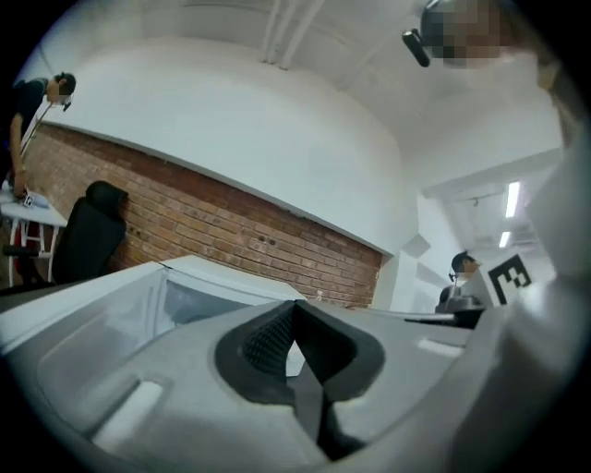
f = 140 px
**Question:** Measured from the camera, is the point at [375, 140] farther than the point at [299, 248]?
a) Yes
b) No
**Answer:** a

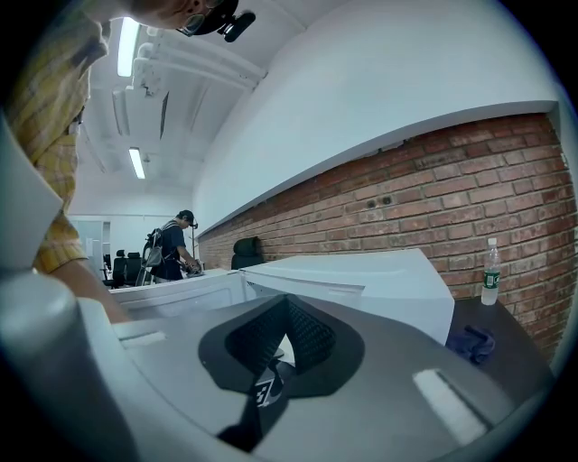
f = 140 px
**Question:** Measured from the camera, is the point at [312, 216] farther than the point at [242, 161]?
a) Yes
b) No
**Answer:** b

